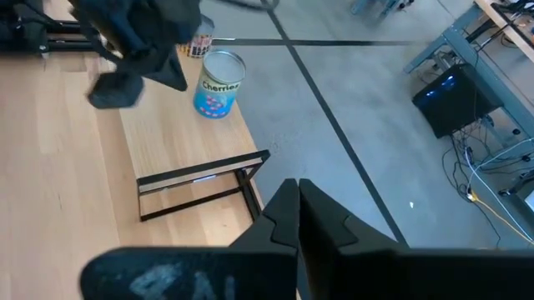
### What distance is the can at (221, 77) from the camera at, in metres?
0.400 metres

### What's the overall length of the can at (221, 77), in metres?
0.112 metres

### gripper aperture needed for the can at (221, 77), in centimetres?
6.3 centimetres

